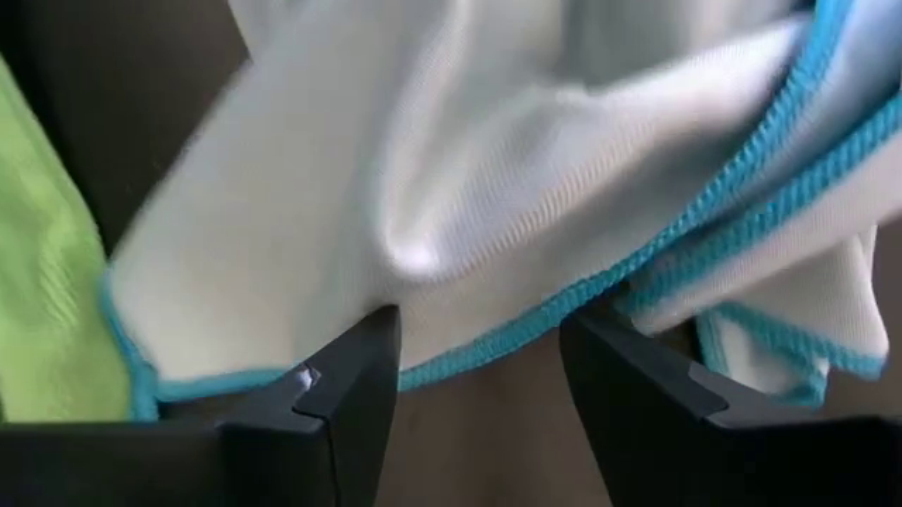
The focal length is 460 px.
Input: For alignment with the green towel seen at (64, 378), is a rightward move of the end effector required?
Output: No.
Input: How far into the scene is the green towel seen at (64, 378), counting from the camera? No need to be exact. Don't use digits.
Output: One hundred twenty-five millimetres.
